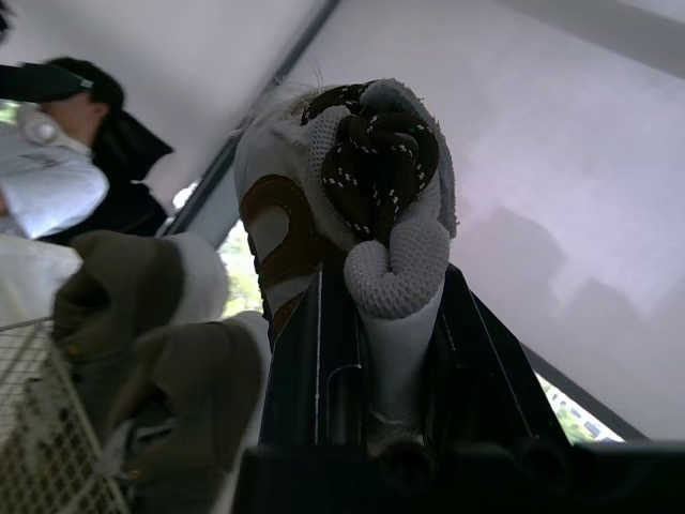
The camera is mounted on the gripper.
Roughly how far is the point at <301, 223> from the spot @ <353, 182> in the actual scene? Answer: Close to 0.9 in.
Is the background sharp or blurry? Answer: Somewhat blurry
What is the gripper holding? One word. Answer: Shoe
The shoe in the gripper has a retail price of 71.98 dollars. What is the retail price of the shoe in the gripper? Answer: The shoe's retail price is 71.98 dollars.
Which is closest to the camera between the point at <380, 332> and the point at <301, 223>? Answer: The closer one is the point at <380, 332>.
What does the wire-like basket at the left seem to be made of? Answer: Light-coloured metal or plastic mesh
